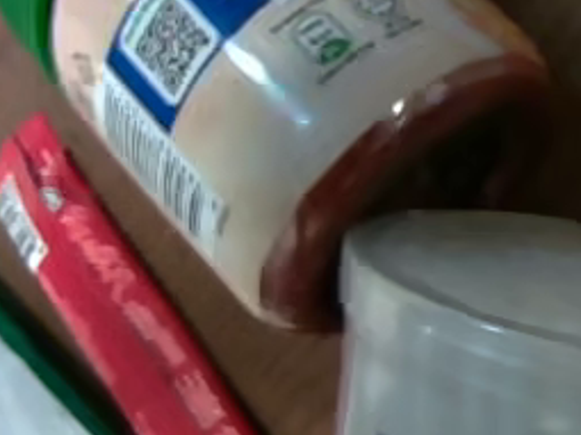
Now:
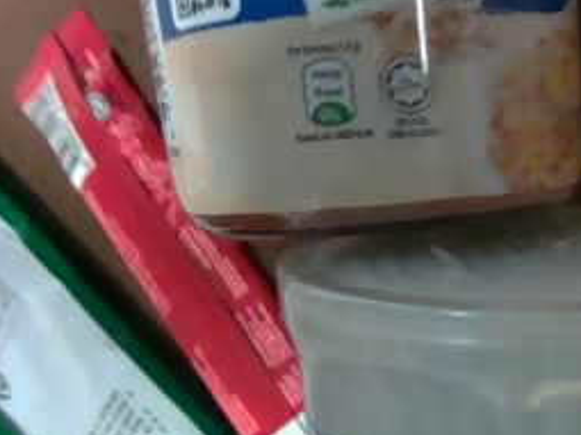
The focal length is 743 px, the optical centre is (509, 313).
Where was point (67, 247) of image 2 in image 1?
[28, 326]
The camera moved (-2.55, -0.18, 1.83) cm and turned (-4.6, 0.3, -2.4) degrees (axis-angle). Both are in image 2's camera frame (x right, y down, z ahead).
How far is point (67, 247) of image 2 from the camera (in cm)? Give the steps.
Same point in image 1: (28, 326)
Lens distortion: small
Without the rotation = (28, 326) rotated by (4.6, -0.3, 2.4) degrees = (22, 246)
Parallax in x = 22 − 67 = -45 px
Pixels from centre = 22 − 509 = -487 px
Depth = (focal length × move right − pixels from centre × move ahead) / parallax = (743 × (-2.55) − (-487) × 1.83) / (-45) = (-1894.65 − (-891.21)) / (-45) = -1003.44 / (-45) = 22.3 cm
